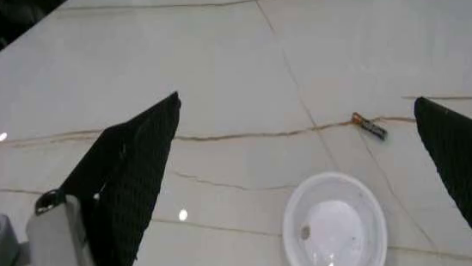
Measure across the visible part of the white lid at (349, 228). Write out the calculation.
Actual span ~ 9.7 cm
Opposite edges: (283, 228), (386, 228)
Span in the image = 386 - 283 = 103 px
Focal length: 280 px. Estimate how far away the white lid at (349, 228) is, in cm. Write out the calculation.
Depth = focal length * actual span / span in the image = 280 * 9.7 / 103 = 26.4 cm
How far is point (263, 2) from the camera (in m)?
0.579
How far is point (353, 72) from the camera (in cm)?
40.4
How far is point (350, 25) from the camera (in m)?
0.467
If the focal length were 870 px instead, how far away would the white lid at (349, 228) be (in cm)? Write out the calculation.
Depth = focal length * actual span / span in the image = 870 * 9.7 / 103 = 81.9 cm
